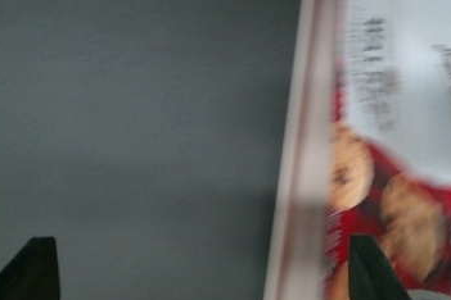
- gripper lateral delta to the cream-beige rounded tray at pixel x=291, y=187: Right: 44 mm.
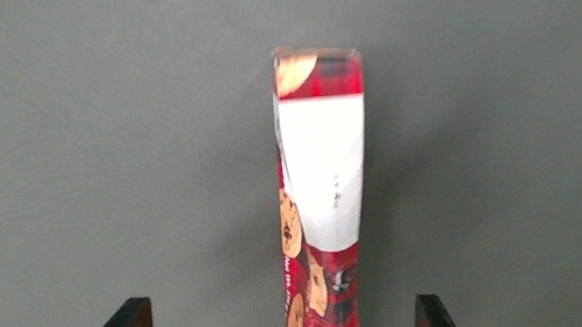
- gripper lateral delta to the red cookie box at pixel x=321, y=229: Right: 17 mm.
